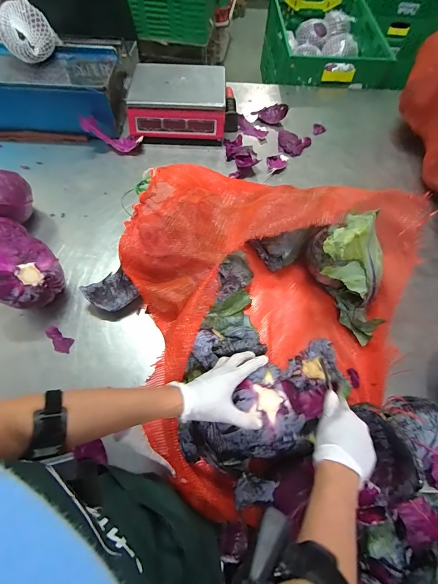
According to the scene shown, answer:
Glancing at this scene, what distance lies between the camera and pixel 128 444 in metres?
0.584

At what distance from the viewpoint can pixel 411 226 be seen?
0.632 metres

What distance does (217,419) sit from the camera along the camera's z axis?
459mm

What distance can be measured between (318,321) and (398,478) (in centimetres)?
31.7

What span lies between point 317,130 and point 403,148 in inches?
11.35

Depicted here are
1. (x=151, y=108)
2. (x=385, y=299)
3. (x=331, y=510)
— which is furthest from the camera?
(x=151, y=108)

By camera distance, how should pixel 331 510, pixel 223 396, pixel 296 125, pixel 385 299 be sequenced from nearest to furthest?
1. pixel 331 510
2. pixel 223 396
3. pixel 385 299
4. pixel 296 125

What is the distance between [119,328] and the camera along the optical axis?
2.274ft

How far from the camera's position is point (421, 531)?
62.1cm

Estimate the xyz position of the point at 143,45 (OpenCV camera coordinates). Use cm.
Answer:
(-47.6, -156.4, 196.4)

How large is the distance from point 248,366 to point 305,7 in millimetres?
1725

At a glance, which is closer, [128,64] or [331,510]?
[331,510]

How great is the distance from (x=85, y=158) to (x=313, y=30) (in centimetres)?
116.4

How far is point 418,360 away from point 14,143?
1.267 m

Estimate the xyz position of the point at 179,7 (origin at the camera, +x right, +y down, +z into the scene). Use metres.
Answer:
(-0.226, -1.637, 1.781)

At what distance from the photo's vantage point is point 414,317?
0.724m

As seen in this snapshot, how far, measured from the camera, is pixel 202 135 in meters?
0.966

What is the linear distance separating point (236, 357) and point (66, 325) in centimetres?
40.6

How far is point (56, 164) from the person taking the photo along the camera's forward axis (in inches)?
36.49

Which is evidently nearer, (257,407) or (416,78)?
(257,407)

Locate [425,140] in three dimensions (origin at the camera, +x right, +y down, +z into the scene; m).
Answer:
(0.610, -0.448, 0.914)

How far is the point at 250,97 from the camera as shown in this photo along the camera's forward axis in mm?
1102

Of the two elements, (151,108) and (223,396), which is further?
(151,108)
